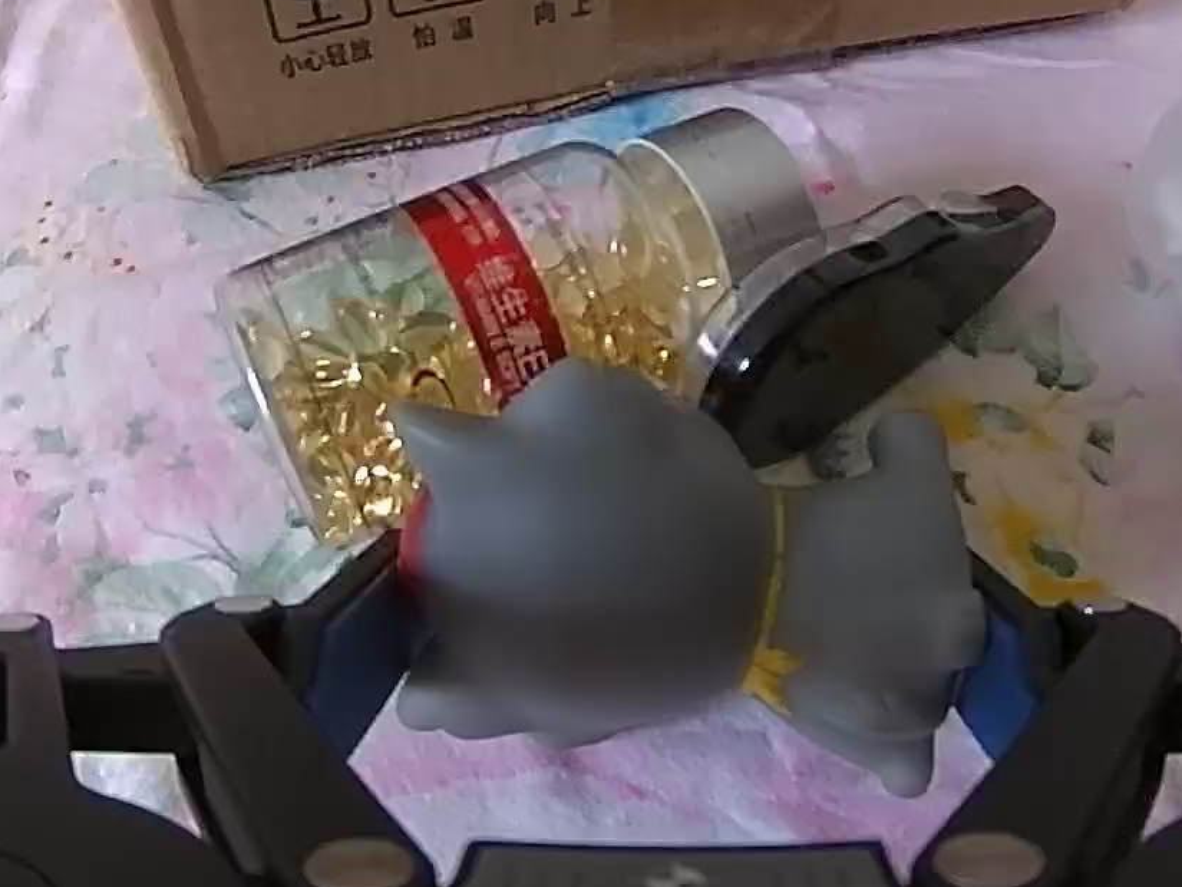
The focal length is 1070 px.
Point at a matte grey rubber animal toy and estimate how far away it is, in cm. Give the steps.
Location: (610, 574)
Opposite edges: (408, 533), (980, 608)
Size in pixels = √((980 - 408)² + (608 - 533)²) = 577 px
Actual size ≈ 6.6 cm
Distance = focal length · actual size / size in pixels = 1070 · 6.6 / 577 = 12.2 cm
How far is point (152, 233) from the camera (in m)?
0.207
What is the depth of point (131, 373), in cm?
18.4
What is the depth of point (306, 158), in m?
0.220
